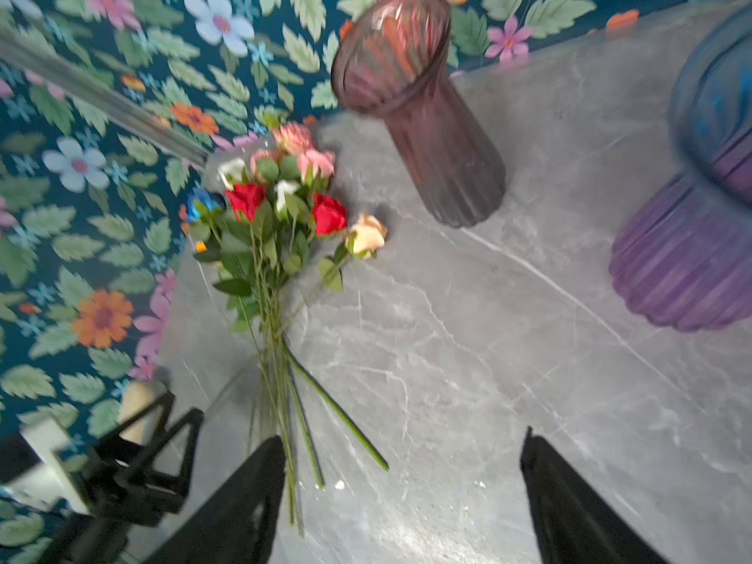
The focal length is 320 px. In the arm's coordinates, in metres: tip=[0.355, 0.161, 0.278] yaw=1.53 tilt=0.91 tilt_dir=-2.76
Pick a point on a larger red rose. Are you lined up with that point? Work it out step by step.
Larger red rose: pixel (329, 212)
Spot straight below the gripper: (520, 414)
Error right in the picture: about -0.217 m
Error up in the picture: about 0.241 m
Picture right, in the arm's axes = (cos(yaw), sin(yaw)) = (cos(1.53), sin(1.53)) = (0.041, 0.999)
Picture up, in the arm's axes = (-sin(yaw), cos(yaw)) = (-0.999, 0.041)
Move = error right * picture right + error up * picture up = -0.217 * (0.041, 0.999) + 0.241 * (-0.999, 0.041) = (-0.250, -0.207) m
Goal = tip + move = (0.355, 0.161) + (-0.250, -0.207) = (0.105, -0.046) m
Distance to move = sqrt((-0.250)^2 + (-0.207)^2) = 0.325 m
Lined up (within 0.02 m)? 0.325 >= 0.02, so no
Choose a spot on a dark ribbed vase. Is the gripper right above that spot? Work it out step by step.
Dark ribbed vase: pixel (417, 100)
Spot straight below the gripper: (520, 414)
Error right in the picture: about -0.024 m
Error up in the picture: about 0.210 m
Picture right, in the arm's axes = (cos(yaw), sin(yaw)) = (cos(1.53), sin(1.53)) = (0.041, 0.999)
Picture up, in the arm's axes = (-sin(yaw), cos(yaw)) = (-0.999, 0.041)
Move = error right * picture right + error up * picture up = -0.024 * (0.041, 0.999) + 0.210 * (-0.999, 0.041) = (-0.211, -0.015) m
Goal = tip + move = (0.355, 0.161) + (-0.211, -0.015) = (0.144, 0.146) m
Distance to move = sqrt((-0.211)^2 + (-0.015)^2) = 0.212 m
Lined up (within 0.02 m)? 0.212 >= 0.02, so no
